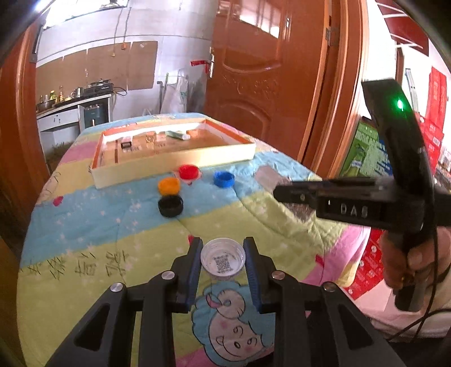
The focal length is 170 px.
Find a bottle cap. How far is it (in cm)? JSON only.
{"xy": [223, 256], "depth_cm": 11.4}
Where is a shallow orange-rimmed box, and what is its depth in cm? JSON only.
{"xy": [115, 165], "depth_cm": 20.6}
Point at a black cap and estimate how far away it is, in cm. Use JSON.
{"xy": [169, 204], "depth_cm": 19.9}
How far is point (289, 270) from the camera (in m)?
0.149
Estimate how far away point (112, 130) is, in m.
0.347
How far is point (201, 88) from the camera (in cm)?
152.7
